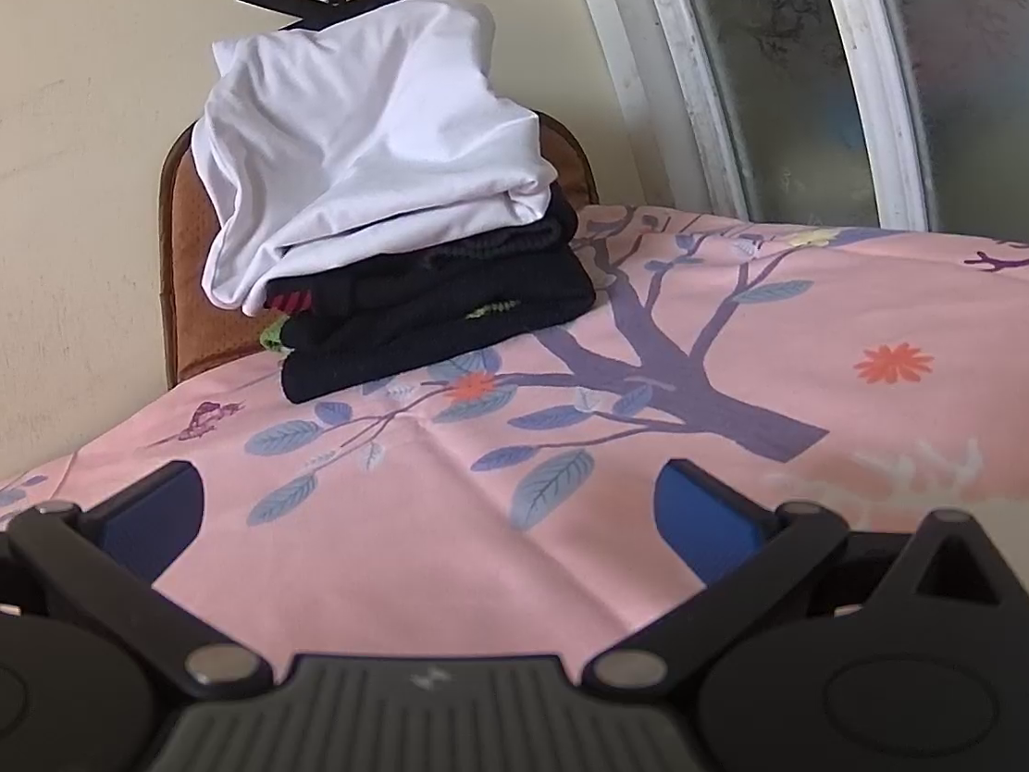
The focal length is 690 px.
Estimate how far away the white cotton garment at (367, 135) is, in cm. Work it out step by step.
Real size ≈ 19.0 cm
Edge pixels: (206, 189), (494, 93)
Size in the image = √((494 - 206)² + (189 - 93)²) = 304 px
Depth = focal length × real size / size in the image = 690 × 19.0 / 304 = 43.1 cm
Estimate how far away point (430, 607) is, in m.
0.208
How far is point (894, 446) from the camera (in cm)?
19.1
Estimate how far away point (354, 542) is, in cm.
25.8
